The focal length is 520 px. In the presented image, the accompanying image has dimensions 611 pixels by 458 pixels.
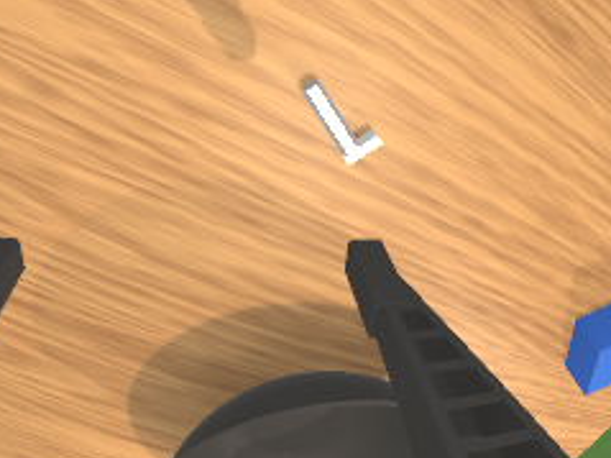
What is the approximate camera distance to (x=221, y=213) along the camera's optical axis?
217 mm

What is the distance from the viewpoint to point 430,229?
241mm

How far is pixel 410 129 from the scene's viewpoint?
21.2cm

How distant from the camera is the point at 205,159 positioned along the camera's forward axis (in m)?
0.203

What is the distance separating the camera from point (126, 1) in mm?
164

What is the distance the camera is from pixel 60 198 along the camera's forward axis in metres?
0.200

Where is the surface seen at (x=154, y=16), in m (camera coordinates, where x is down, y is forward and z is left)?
(-0.076, 0.169, 0.053)

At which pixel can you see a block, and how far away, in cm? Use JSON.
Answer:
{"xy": [609, 344], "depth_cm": 28.1}

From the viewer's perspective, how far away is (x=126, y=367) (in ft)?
0.841

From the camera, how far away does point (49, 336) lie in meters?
0.238

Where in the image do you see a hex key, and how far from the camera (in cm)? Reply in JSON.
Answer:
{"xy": [338, 124], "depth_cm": 19.7}
